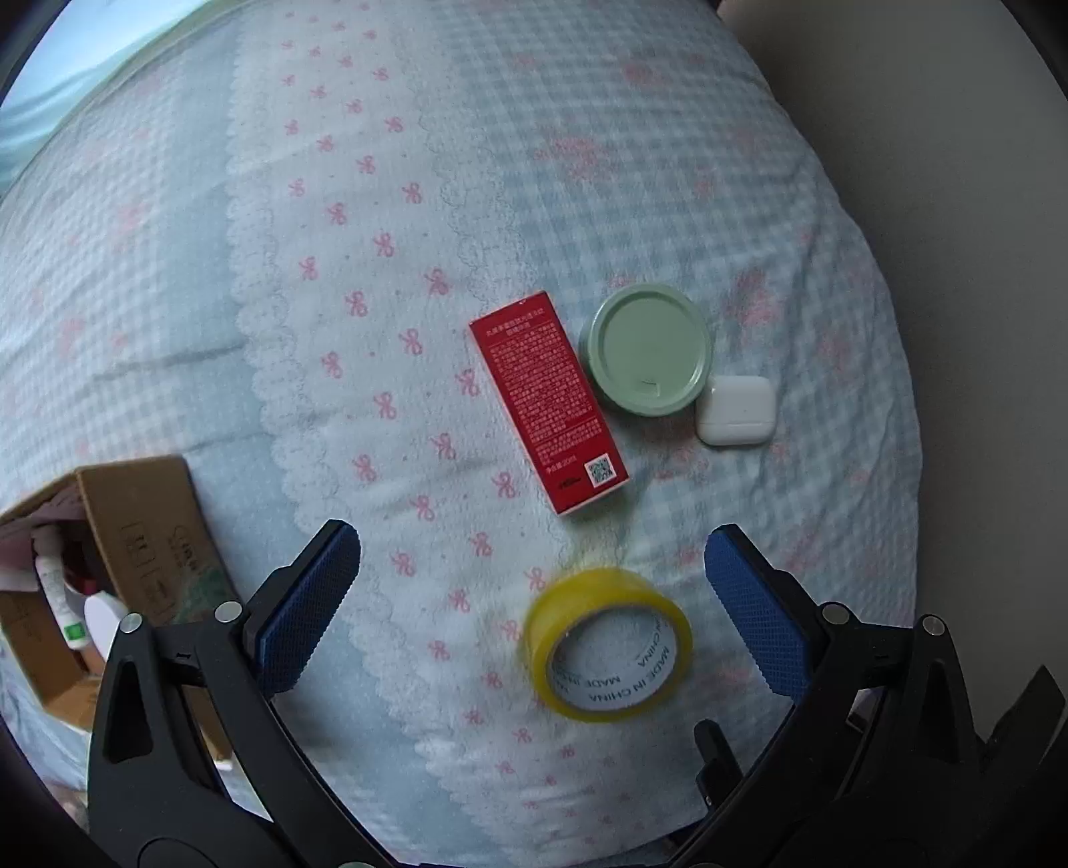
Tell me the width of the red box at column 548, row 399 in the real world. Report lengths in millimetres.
41 millimetres.

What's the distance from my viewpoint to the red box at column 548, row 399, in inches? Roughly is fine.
8 inches.

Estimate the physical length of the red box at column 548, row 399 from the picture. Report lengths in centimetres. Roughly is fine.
10 centimetres.

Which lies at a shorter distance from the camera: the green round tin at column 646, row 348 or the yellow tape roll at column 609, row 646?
The green round tin.

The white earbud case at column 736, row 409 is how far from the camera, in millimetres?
232 millimetres.

